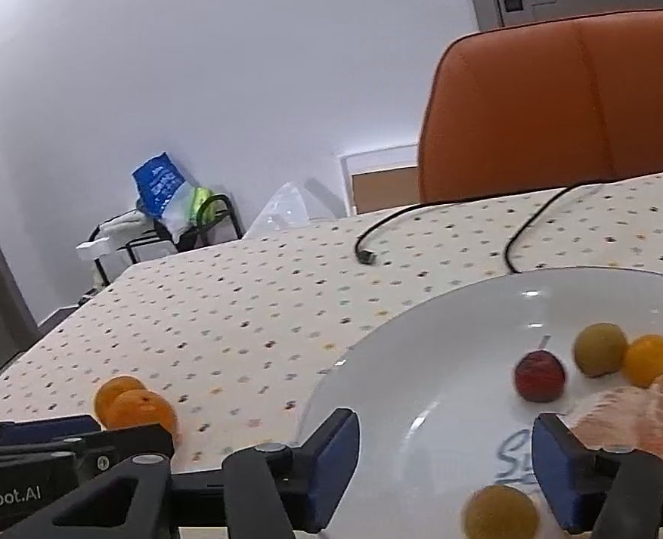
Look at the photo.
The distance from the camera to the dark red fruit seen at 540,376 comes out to twenty-four centimetres.
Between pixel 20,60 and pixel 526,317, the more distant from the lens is pixel 20,60.
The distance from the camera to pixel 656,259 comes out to thirty-four centimetres.
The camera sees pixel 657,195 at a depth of forty-two centimetres.
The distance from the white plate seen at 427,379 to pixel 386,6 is one hundred fifty-nine centimetres.
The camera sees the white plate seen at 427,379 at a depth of twenty-eight centimetres.
